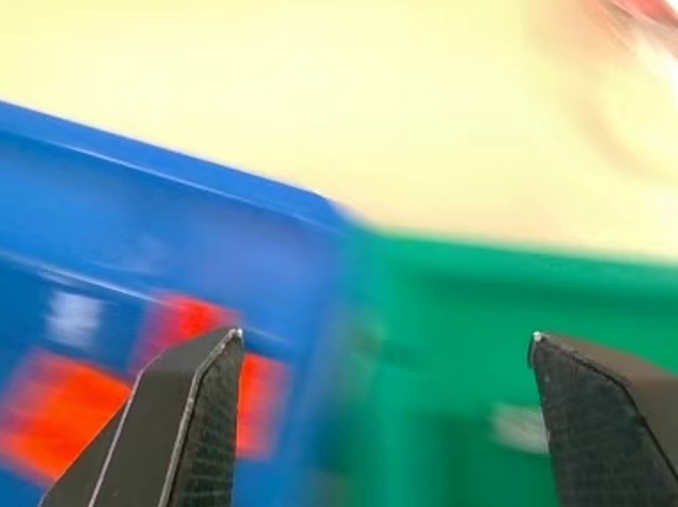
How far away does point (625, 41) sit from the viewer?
333 millimetres

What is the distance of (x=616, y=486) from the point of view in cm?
7.5

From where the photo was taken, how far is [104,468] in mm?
64

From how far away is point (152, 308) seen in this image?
20.3cm

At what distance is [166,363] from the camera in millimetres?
78

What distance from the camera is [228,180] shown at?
0.586 feet

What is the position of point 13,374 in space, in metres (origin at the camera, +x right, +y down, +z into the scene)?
(-0.090, 0.033, 0.186)

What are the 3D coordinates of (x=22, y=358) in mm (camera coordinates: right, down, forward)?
(-89, 29, 189)

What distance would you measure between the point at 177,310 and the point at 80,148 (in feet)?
0.176

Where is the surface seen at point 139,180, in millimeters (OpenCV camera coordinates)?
(-51, -19, 178)

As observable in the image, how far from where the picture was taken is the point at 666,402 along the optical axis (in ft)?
0.242

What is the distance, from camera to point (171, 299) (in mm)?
204

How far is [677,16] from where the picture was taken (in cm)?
33.1
